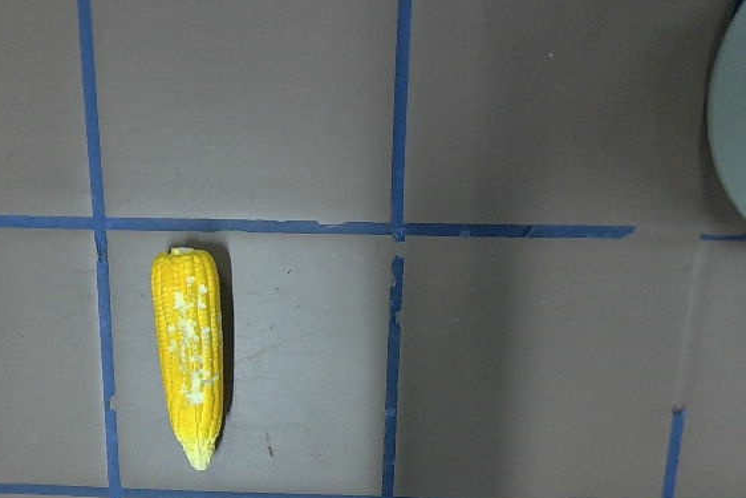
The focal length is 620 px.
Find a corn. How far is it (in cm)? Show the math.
Position in the image: (190, 356)
Endpoints: (183, 247), (198, 471)
Size in pixels = sqrt((198 - 183)^2 + (471 - 247)^2) = 225 px
True size: about 18.3 cm
Distance = focal length * true size / size in pixels = 620 * 18.3 / 225 = 50.4 cm
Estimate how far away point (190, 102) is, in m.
0.47
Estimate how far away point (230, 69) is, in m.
0.46
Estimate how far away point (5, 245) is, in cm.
49.8
